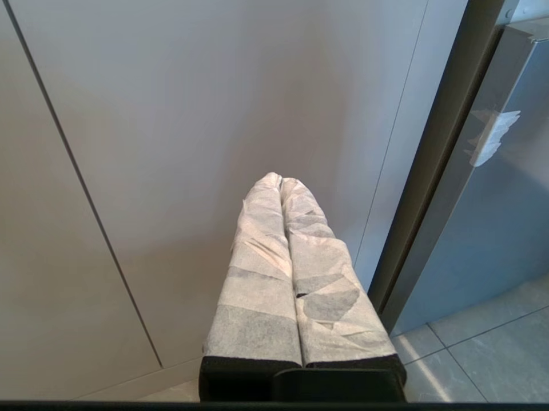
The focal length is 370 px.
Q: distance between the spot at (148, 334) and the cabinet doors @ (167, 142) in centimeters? Approximately 43.6 cm.
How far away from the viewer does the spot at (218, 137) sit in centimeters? Approximately 47.5 cm.
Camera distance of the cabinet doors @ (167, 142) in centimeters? Approximately 44.7 cm.
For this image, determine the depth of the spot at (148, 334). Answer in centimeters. Approximately 70.8 cm.
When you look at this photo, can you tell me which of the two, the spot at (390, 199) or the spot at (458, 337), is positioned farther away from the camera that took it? The spot at (458, 337).
